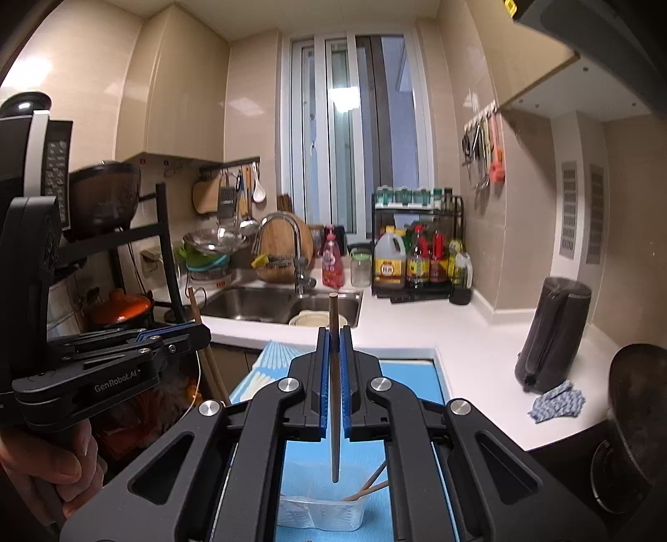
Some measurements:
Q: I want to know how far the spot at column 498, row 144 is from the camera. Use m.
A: 0.599 meters
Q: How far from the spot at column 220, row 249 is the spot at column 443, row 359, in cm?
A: 100.7 centimeters
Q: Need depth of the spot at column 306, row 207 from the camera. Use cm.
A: 134.4 centimeters
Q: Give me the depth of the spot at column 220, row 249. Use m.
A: 1.097 meters
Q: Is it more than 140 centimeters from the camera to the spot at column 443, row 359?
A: No
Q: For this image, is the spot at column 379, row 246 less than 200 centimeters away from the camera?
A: Yes
